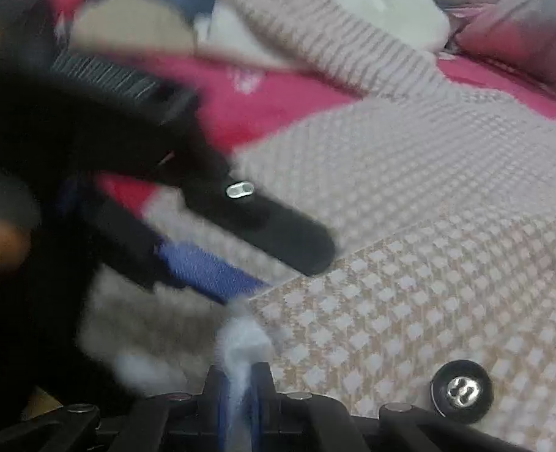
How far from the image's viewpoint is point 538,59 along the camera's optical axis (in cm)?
61.8

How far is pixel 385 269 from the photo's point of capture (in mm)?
228

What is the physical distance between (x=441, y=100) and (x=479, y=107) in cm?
5.0

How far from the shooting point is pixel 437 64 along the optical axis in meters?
0.633

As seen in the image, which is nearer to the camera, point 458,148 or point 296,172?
point 296,172

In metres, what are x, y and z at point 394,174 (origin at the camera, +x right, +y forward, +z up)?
(0.085, 0.326, 0.039)

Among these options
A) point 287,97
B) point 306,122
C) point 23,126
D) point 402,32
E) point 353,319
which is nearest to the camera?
point 23,126

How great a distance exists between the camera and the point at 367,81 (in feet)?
1.531

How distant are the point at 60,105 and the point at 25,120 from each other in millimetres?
18

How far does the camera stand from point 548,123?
1.584 feet

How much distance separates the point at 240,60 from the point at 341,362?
37.5cm

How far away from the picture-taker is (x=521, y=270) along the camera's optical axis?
25.0cm

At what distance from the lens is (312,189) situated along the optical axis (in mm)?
294

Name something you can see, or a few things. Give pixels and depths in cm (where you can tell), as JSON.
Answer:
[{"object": "cardigan", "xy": [458, 227]}, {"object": "dark button", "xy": [462, 390], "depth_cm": 17.7}]

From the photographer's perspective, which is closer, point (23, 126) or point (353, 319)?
point (23, 126)

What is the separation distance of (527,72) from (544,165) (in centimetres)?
37.1

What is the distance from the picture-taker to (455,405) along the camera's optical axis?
173 mm

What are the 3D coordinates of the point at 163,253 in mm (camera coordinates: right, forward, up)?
(-50, 197, -12)
